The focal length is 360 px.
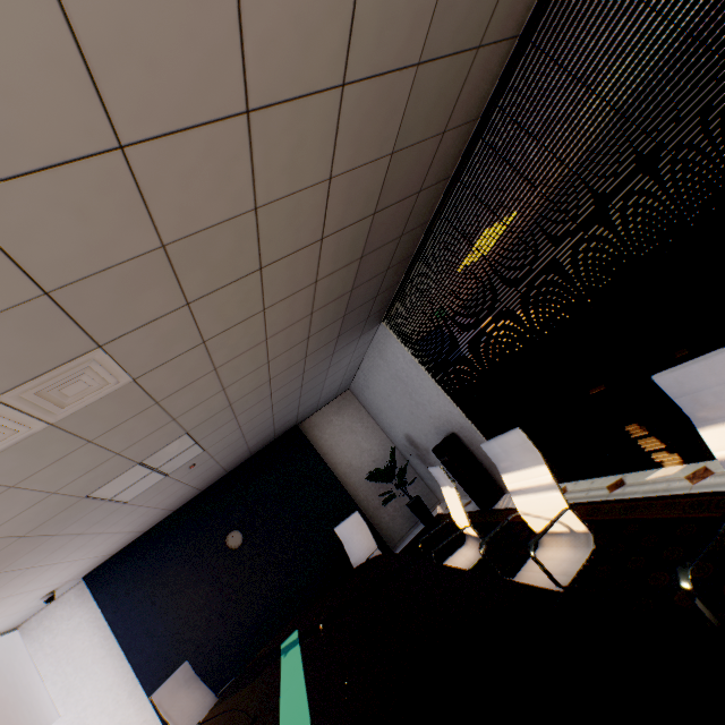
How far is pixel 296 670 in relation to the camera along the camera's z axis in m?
2.80

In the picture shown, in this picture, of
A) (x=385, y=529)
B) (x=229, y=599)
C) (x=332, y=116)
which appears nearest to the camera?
(x=332, y=116)

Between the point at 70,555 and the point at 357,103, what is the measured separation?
5691 mm

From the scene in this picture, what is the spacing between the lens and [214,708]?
3473 mm

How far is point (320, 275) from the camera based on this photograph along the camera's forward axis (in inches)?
117

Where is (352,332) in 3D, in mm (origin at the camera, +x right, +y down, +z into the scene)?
(-128, -399, 4820)

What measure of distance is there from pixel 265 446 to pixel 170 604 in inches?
109

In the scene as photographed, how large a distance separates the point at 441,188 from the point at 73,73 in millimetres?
2713

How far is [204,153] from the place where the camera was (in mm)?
1484

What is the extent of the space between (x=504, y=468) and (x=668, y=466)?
1598 millimetres

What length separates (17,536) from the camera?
3078 millimetres

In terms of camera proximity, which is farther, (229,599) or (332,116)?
(229,599)

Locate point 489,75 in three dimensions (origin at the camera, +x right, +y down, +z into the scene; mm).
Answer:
(824, -1857, 2344)

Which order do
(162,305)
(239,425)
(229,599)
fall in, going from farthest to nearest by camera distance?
(229,599) → (239,425) → (162,305)

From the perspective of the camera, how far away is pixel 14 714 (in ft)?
16.5

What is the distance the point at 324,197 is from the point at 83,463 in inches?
108

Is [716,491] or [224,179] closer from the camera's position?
[224,179]

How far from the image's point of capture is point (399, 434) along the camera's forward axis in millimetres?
7129

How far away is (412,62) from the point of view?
1.83m

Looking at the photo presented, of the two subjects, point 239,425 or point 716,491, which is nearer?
point 716,491

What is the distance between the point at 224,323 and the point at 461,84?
217cm

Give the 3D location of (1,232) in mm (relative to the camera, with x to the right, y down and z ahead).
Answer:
(-1225, -440, 1230)

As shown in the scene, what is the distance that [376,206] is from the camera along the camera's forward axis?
2701 mm
